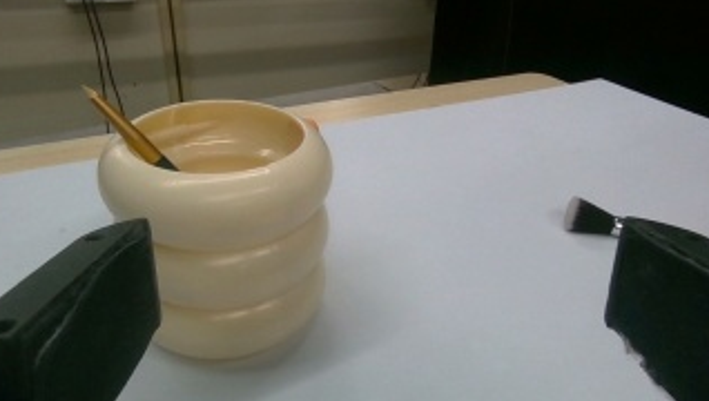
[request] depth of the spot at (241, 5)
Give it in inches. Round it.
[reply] Around 58 inches
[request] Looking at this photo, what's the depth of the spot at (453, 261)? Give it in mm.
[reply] Around 310 millimetres
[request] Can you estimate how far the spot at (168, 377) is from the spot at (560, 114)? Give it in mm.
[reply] Around 484 millimetres
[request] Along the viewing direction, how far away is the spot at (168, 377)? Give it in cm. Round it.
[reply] Around 22 centimetres
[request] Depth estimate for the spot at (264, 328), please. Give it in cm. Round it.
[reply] Around 22 centimetres
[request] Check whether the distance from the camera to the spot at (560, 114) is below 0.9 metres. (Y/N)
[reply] Y
